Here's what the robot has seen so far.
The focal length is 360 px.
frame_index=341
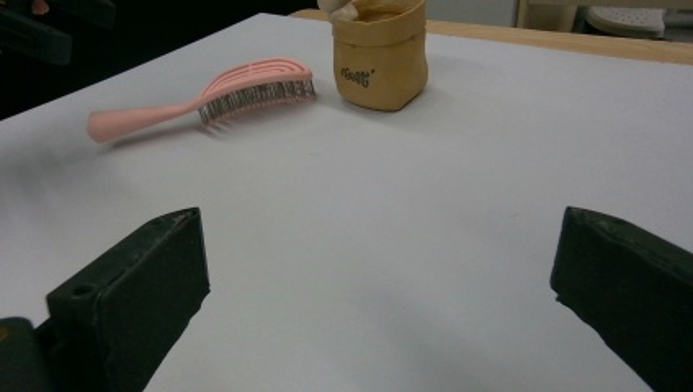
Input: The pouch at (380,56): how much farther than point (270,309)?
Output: 0.092 m
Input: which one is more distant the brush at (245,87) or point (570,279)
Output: The brush at (245,87)
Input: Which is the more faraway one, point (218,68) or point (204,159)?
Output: Point (218,68)
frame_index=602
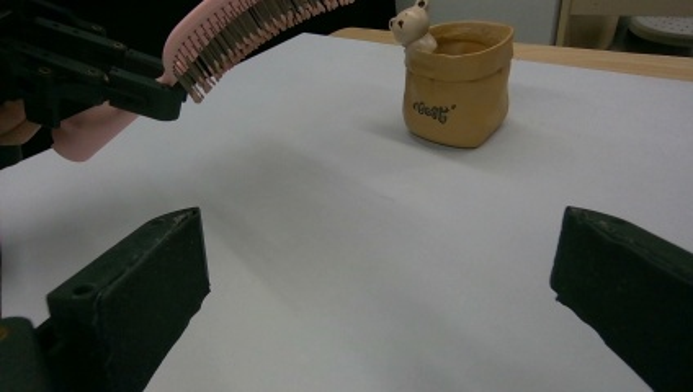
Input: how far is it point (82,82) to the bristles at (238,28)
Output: 0.093 m
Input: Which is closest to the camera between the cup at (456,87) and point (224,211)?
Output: The cup at (456,87)
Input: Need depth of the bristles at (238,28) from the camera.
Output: 0.207 m
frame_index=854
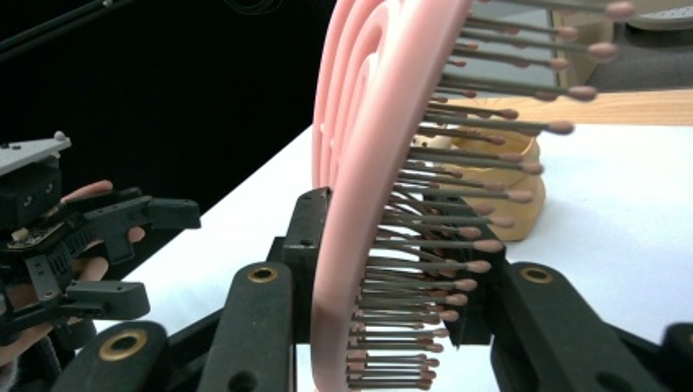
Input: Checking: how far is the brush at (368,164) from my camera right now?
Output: 0.055 m
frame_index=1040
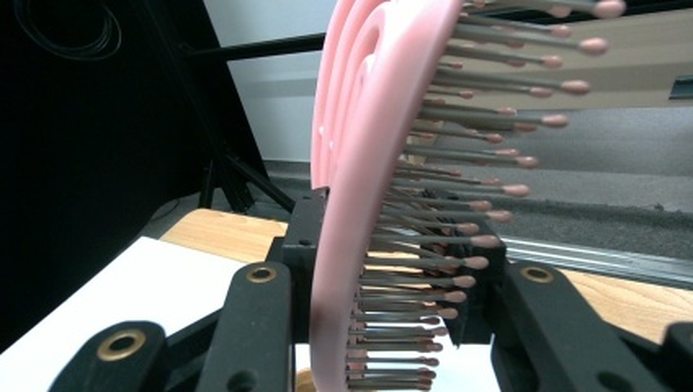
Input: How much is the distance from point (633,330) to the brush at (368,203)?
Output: 0.355 m
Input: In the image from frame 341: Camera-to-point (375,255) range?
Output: 0.199 m
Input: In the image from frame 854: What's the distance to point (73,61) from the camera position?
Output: 0.946 m
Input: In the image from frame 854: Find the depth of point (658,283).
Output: 0.216 m
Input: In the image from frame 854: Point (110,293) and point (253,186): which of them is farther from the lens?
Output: Point (253,186)
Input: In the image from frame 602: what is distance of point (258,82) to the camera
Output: 0.501 m
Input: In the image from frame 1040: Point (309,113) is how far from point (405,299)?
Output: 1.495 m
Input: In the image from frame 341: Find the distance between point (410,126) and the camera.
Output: 0.289 m
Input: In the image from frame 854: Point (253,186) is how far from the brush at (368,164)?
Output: 0.531 m
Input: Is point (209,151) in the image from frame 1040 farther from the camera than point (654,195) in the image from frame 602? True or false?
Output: True
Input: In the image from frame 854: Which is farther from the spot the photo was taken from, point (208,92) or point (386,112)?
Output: Point (208,92)
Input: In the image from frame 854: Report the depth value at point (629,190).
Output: 0.275 m
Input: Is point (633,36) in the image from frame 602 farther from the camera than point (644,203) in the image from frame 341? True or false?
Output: True
